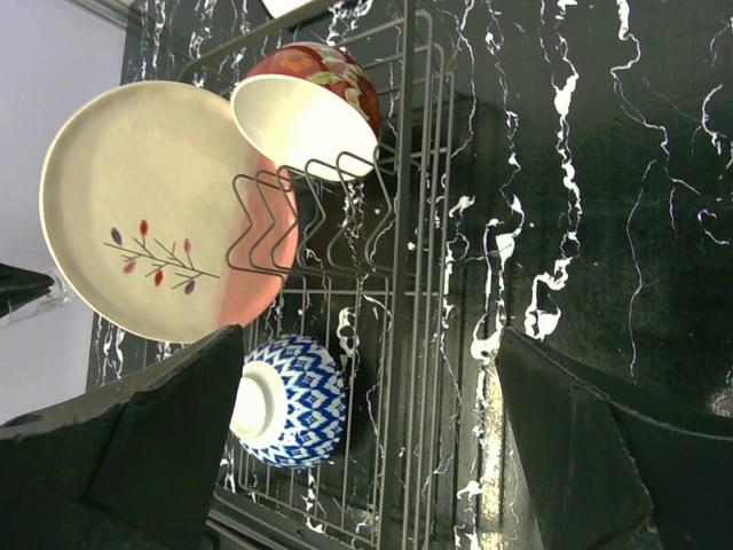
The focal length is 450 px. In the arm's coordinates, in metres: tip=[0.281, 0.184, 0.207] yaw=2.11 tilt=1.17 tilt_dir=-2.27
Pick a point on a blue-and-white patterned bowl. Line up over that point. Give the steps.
Blue-and-white patterned bowl: pixel (289, 417)
Spot straight below the gripper: (545, 349)
Gap right in the image ≈ -0.175 m
Gap up in the image ≈ -0.048 m
Image right, in the arm's axes = (cos(yaw), sin(yaw)) = (cos(2.11), sin(2.11)) = (-0.513, 0.858)
Image up, in the arm's axes = (-sin(yaw), cos(yaw)) = (-0.858, -0.513)
Move = gap right * image right + gap up * image up = -0.175 * (-0.513, 0.858) + (-0.048) * (-0.858, -0.513) = (0.131, -0.126) m
New position = tip + move = (0.281, 0.184) + (0.131, -0.126) = (0.412, 0.058) m
Length of the move = sqrt(0.131^2 + (-0.126)^2) = 0.182 m
Already lined up (within 0.02 m)? 0.182 >= 0.02, so no
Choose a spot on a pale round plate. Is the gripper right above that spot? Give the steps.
Pale round plate: pixel (143, 218)
Spot straight below the gripper: (545, 349)
Gap right in the image ≈ -0.243 m
Gap up in the image ≈ 0.102 m
Image right, in the arm's axes = (cos(yaw), sin(yaw)) = (cos(2.11), sin(2.11)) = (-0.513, 0.858)
Image up, in the arm's axes = (-sin(yaw), cos(yaw)) = (-0.858, -0.513)
Move = gap right * image right + gap up * image up = -0.243 * (-0.513, 0.858) + 0.102 * (-0.858, -0.513) = (0.037, -0.261) m
New position = tip + move = (0.281, 0.184) + (0.037, -0.261) = (0.318, -0.077) m
Length of the move = sqrt(0.037^2 + (-0.261)^2) = 0.264 m
Lined up (within 0.02 m)? 0.264 >= 0.02, so no
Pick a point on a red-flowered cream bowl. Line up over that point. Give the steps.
Red-flowered cream bowl: pixel (306, 103)
Spot straight below the gripper: (545, 349)
Gap right in the image ≈ -0.114 m
Gap up in the image ≈ 0.170 m
Image right, in the arm's axes = (cos(yaw), sin(yaw)) = (cos(2.11), sin(2.11)) = (-0.513, 0.858)
Image up, in the arm's axes = (-sin(yaw), cos(yaw)) = (-0.858, -0.513)
Move = gap right * image right + gap up * image up = -0.114 * (-0.513, 0.858) + 0.170 * (-0.858, -0.513) = (-0.087, -0.185) m
New position = tip + move = (0.281, 0.184) + (-0.087, -0.185) = (0.194, -0.001) m
Length of the move = sqrt((-0.087)^2 + (-0.185)^2) = 0.204 m
Already lined up (within 0.02 m)? 0.204 >= 0.02, so no
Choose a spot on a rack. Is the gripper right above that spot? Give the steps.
Rack: pixel (364, 289)
Spot straight below the gripper: (545, 349)
Gap right in the image ≈ -0.150 m
Gap up in the image ≈ 0.056 m
Image right, in the arm's axes = (cos(yaw), sin(yaw)) = (cos(2.11), sin(2.11)) = (-0.513, 0.858)
Image up, in the arm's axes = (-sin(yaw), cos(yaw)) = (-0.858, -0.513)
Move = gap right * image right + gap up * image up = -0.150 * (-0.513, 0.858) + 0.056 * (-0.858, -0.513) = (0.029, -0.157) m
New position = tip + move = (0.281, 0.184) + (0.029, -0.157) = (0.310, 0.027) m
Length of the move = sqrt(0.029^2 + (-0.157)^2) = 0.160 m
Lined up (within 0.02 m)? 0.160 >= 0.02, so no
